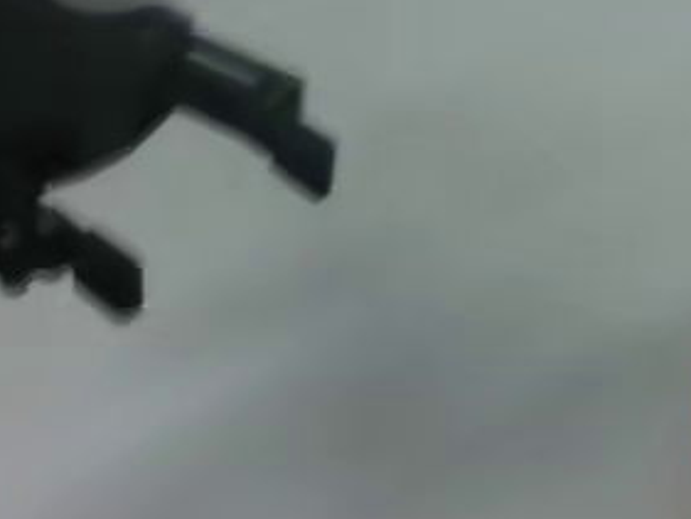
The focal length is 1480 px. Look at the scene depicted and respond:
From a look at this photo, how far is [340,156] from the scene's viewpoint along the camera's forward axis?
64.5 cm

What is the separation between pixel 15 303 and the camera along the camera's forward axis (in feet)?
2.159

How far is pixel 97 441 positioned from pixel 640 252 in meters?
0.214

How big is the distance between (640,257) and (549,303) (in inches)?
1.44

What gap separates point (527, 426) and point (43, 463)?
0.634 ft

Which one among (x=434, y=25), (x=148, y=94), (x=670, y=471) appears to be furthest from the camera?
(x=434, y=25)

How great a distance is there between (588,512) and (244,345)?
0.173 metres

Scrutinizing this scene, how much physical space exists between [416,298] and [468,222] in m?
0.042

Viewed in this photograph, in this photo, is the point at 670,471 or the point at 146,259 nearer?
the point at 670,471

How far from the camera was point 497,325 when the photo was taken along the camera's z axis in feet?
1.727

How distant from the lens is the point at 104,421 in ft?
1.887

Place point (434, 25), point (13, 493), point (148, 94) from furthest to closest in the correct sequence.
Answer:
point (434, 25) > point (13, 493) > point (148, 94)

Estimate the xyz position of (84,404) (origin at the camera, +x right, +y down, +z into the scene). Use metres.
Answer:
(-0.100, 0.056, 0.588)

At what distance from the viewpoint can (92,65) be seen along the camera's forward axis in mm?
352

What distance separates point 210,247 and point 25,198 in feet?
0.935

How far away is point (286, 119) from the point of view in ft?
1.201

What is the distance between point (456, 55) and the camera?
0.670 metres

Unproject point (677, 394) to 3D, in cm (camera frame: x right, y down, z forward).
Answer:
(10.6, 4.3, 47.0)

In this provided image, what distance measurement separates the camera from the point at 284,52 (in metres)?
0.732

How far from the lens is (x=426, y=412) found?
510 millimetres

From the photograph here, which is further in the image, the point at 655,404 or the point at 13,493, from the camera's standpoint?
the point at 13,493

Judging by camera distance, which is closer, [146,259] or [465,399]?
[465,399]

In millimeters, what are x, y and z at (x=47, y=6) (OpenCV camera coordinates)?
(-70, -60, 361)
